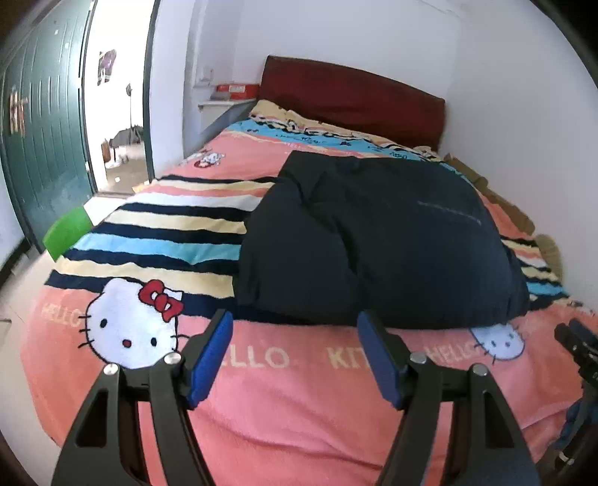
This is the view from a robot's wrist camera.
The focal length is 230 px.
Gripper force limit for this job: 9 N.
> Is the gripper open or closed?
It is open.
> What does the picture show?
A robot gripper with blue-tipped fingers faces a bed with a Hello Kitty cover and a dark, folded fabric item lying on it.
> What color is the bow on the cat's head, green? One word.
Red
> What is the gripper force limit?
9 N
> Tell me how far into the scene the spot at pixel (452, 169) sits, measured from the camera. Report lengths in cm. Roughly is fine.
117 centimetres
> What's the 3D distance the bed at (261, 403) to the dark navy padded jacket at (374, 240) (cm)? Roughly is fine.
21 centimetres
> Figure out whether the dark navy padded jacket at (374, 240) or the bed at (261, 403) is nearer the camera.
The bed
